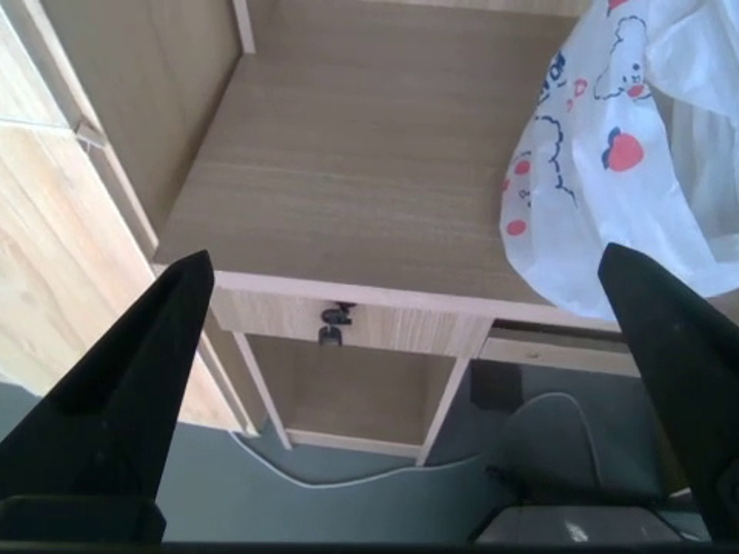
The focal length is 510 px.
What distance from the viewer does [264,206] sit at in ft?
1.620

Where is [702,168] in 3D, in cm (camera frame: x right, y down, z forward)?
(31.6, -10.3, 49.7)

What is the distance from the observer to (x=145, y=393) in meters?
0.092

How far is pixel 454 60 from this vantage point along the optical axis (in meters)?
0.648

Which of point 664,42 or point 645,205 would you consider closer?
point 645,205

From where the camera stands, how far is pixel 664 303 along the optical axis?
4.06 inches

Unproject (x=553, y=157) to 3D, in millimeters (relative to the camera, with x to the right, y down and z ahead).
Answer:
(151, -99, 431)

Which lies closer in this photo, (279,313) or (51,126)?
(51,126)

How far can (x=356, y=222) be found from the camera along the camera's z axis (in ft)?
1.595

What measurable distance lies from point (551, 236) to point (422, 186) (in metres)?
0.149

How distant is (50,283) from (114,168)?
0.257 meters

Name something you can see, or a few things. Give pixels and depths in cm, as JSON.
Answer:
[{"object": "white shopping bag", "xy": [635, 170], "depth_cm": 35.9}, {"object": "small latch", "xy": [331, 320], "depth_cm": 48.9}, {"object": "wooden counter", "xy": [327, 154], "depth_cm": 54.0}]

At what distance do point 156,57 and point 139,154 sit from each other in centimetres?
9.0

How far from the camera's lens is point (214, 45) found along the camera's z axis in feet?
1.863

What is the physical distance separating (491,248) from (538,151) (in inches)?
3.65

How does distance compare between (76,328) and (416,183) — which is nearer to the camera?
(416,183)

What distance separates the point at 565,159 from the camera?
41.8 cm

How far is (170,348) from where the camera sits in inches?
4.00
